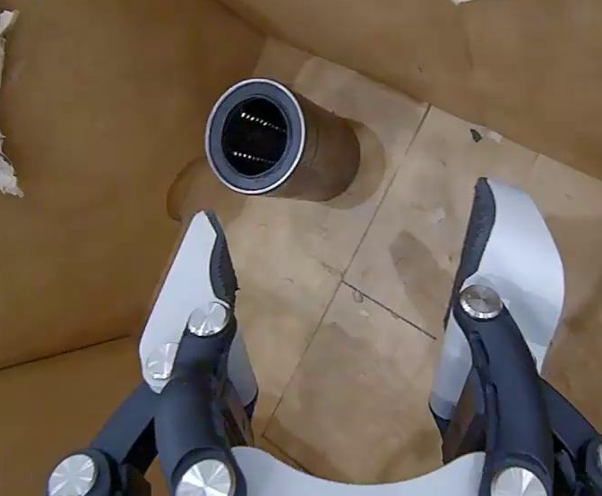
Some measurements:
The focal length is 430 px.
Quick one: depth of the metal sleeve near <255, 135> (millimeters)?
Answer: Approx. 209 mm
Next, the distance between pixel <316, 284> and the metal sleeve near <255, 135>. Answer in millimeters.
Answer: Approx. 94 mm
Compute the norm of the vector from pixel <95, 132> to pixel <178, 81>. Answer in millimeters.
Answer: Approx. 50 mm
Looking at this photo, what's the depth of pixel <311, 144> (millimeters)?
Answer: Approx. 184 mm
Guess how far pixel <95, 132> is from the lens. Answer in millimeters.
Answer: Approx. 217 mm
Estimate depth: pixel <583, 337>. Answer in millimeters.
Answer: Approx. 192 mm
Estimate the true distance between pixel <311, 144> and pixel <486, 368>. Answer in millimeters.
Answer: Approx. 130 mm
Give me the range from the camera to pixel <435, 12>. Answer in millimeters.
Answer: Approx. 105 mm
